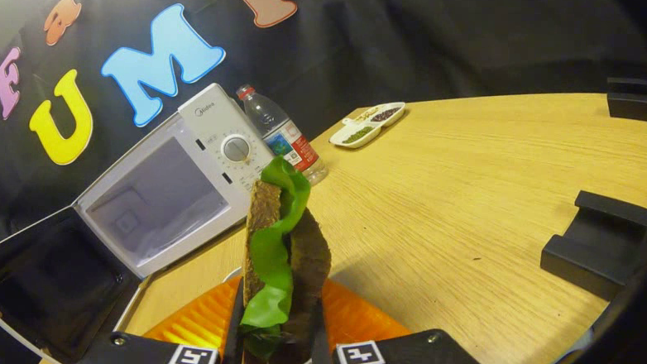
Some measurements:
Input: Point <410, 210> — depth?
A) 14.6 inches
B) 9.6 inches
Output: B)
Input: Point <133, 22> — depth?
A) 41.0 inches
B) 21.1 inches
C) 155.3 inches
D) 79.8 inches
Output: B)
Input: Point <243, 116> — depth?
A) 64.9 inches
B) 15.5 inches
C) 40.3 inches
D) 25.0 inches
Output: B)
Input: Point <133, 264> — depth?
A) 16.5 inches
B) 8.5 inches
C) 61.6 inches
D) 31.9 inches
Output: A)
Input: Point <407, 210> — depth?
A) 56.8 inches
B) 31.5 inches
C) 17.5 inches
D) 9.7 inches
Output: D)
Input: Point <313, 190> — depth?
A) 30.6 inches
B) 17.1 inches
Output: B)
